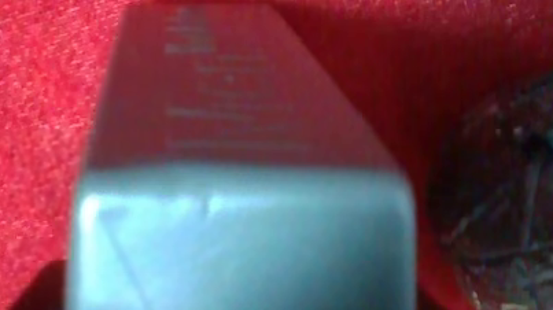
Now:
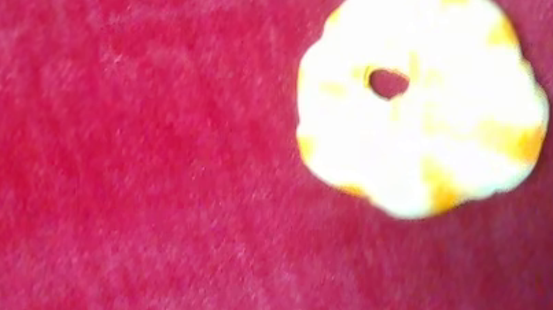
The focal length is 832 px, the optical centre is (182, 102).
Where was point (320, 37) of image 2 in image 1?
out of view
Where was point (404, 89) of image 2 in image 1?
out of view
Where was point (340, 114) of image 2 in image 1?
out of view
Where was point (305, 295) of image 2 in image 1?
out of view
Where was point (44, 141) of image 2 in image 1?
out of view
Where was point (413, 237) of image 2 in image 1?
out of view
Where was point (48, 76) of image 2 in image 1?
out of view
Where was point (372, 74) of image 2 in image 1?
out of view
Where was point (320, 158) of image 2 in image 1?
out of view
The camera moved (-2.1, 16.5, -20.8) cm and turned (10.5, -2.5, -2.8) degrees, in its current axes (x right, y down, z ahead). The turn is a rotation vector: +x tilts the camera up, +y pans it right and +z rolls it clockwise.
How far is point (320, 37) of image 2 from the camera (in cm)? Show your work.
In image 1: out of view, so can't triangulate
Depth by eye: about 39.9 cm
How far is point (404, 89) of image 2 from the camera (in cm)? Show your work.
In image 1: out of view, so can't triangulate
Depth by eye: about 39.2 cm
